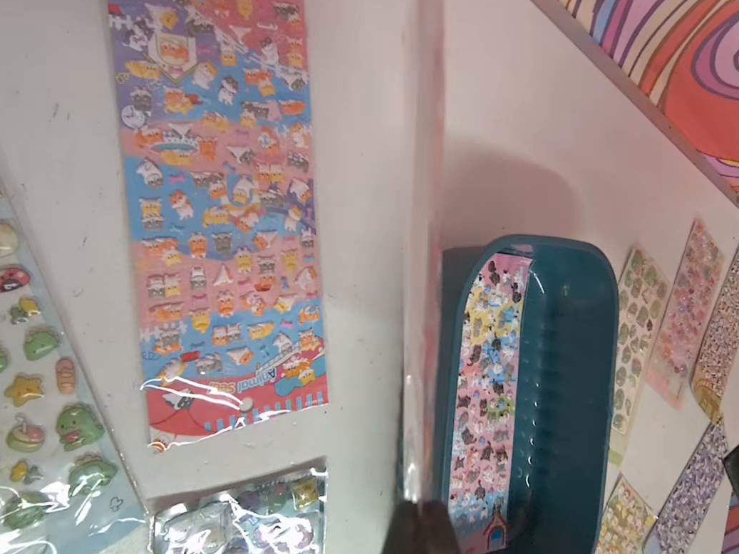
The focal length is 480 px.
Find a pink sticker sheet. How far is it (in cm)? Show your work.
Pixel: (209, 36)
Edge pixels: (128, 200), (313, 183)
Apparent size = sqrt((313 - 128)^2 + (200 - 183)^2) = 186 px
True size ≈ 9.3 cm
Distance from the camera = focal length * true size / apparent size = 480 * 9.3 / 186 = 24.0 cm
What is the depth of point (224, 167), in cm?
24.9
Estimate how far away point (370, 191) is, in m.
0.302
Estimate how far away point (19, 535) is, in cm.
20.8
